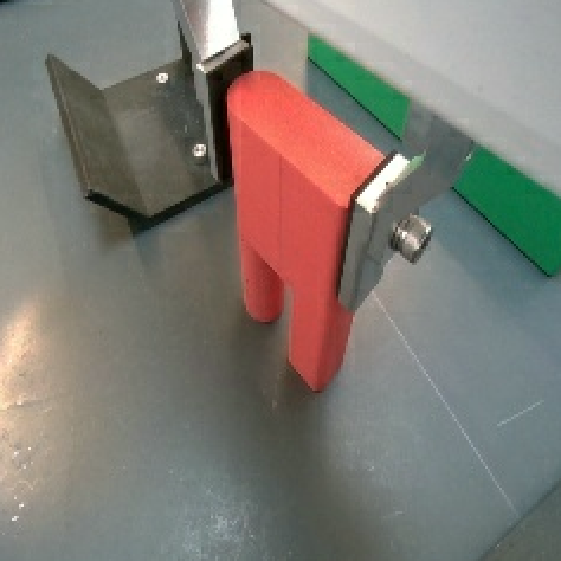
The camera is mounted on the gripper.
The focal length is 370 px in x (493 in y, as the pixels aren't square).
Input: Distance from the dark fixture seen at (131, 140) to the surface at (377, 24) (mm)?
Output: Approximately 232 millimeters.
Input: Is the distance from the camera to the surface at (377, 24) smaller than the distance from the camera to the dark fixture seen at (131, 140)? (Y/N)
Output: Y
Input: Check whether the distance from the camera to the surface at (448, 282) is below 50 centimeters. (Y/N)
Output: Y
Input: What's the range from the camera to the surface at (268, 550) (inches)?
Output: I'd estimate 6.2 inches.
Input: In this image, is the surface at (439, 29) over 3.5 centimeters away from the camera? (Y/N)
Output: Y
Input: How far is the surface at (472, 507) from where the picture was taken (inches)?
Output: Looks like 6.6 inches.
